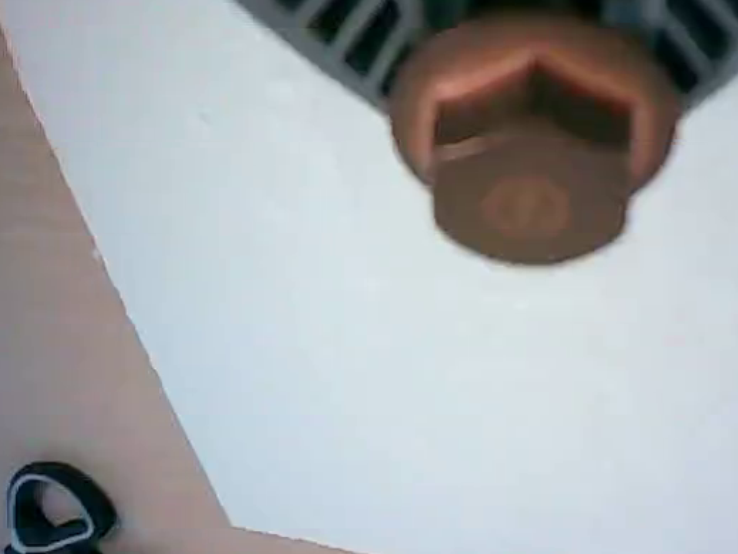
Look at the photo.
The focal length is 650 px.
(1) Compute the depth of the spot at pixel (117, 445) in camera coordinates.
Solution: 20.2 cm.
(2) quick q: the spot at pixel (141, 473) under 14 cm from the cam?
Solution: No.
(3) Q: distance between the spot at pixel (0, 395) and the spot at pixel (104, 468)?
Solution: 3.8 cm.
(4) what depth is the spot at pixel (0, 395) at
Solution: 19.2 cm.
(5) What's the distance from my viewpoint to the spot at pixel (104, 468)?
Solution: 20.2 cm.
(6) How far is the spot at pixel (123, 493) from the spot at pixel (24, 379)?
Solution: 4.7 cm.
